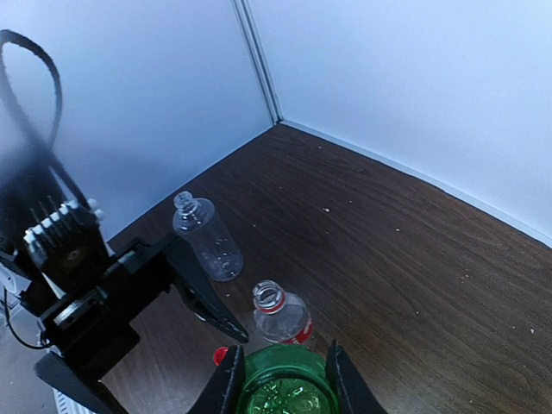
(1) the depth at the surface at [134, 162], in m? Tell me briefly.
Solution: The camera is separated from the surface at [134, 162] by 0.671 metres.
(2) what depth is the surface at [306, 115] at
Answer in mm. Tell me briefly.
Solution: In this image, the depth of the surface at [306, 115] is roughly 776 millimetres.
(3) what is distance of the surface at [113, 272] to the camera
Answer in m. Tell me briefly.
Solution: The surface at [113, 272] is at a depth of 0.167 metres.
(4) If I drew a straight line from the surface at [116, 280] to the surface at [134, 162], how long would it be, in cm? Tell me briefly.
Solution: Taking depth into account, the surface at [116, 280] and the surface at [134, 162] are 59.3 centimetres apart.
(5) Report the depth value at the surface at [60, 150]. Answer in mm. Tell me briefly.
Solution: The surface at [60, 150] appears at a camera distance of 534 millimetres.
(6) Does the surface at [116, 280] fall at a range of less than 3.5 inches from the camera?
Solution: No.
